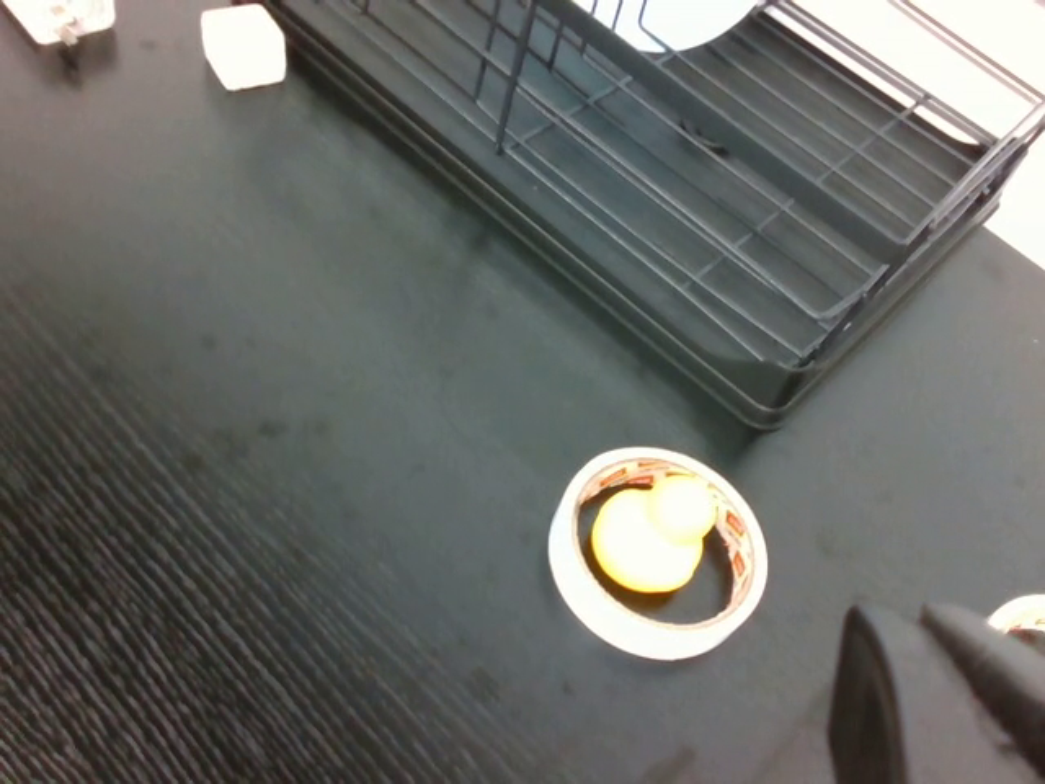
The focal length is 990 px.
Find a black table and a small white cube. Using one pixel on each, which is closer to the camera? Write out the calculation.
Black table: at (247, 489), depth ≈ 41.0 cm
Small white cube: at (244, 44), depth ≈ 54.2 cm
Depths: 41.0 < 54.2
Answer: black table
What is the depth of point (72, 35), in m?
0.536
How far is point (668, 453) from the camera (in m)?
0.450
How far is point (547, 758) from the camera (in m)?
0.373
